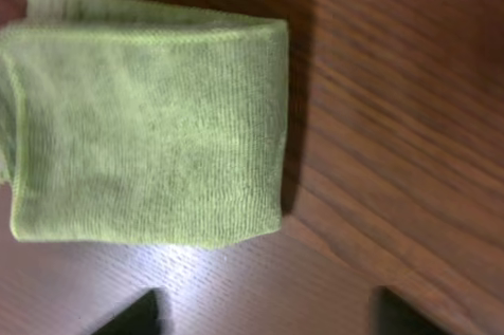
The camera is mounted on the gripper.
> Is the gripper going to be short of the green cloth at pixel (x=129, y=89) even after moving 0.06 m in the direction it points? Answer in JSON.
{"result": true}
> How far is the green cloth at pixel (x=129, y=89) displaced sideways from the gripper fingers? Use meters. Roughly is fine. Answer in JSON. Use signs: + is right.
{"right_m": -0.06}
